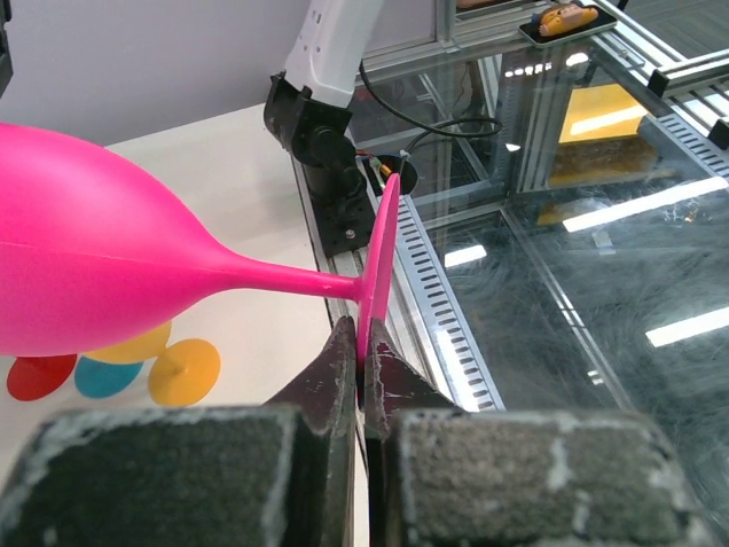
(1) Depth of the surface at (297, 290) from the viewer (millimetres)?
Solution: 147 millimetres.
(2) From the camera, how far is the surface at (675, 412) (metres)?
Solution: 0.365 metres.
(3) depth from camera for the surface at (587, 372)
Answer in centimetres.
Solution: 39.4 centimetres.
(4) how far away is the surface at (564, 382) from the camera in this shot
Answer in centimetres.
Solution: 39.2 centimetres.
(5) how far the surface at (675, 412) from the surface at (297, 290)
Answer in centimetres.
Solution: 37.2 centimetres.
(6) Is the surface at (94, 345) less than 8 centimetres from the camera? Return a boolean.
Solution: False
